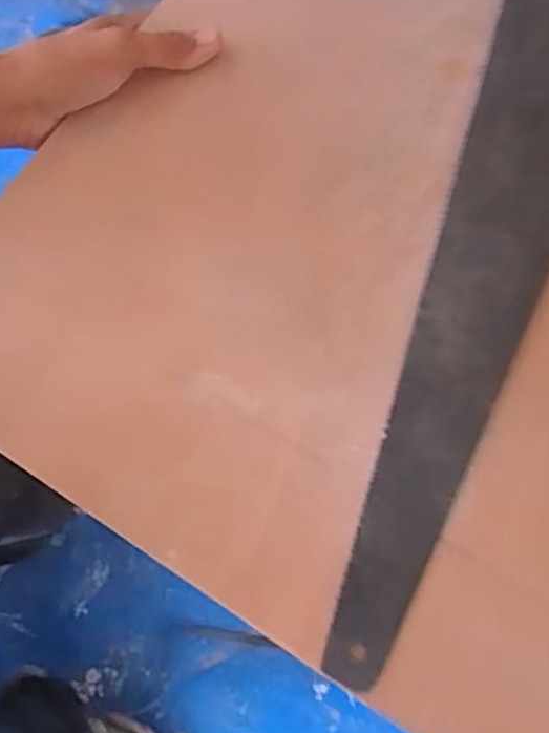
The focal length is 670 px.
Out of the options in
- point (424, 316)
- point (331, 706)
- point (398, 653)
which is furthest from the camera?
point (331, 706)

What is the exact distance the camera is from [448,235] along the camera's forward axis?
38.9 centimetres

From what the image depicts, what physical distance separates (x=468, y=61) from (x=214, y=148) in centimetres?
17.4

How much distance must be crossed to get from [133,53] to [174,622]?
95.5cm

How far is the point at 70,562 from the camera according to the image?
1156 mm

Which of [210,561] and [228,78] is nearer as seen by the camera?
[210,561]

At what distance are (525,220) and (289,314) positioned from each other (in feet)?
0.473

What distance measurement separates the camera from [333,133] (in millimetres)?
404

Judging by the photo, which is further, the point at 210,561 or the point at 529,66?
the point at 529,66

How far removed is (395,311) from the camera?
0.381 metres

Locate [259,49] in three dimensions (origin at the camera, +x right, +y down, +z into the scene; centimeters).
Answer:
(-0.9, -21.0, 41.8)

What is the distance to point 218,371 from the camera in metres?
0.373

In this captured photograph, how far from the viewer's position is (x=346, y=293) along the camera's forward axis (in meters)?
0.386

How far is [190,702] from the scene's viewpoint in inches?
43.61

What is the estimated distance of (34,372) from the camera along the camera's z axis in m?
0.376

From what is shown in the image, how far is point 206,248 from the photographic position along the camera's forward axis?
1.280 ft

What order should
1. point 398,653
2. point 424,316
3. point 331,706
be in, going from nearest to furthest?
point 398,653 → point 424,316 → point 331,706

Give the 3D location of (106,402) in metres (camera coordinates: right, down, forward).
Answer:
(-0.093, 0.018, 0.371)

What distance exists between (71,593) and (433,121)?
1.003 meters

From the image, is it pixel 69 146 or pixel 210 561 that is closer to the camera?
pixel 210 561

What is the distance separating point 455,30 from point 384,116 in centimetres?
8.2

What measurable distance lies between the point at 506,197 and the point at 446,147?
0.050m

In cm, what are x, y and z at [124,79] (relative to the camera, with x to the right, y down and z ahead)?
(-9.5, -18.2, 39.8)
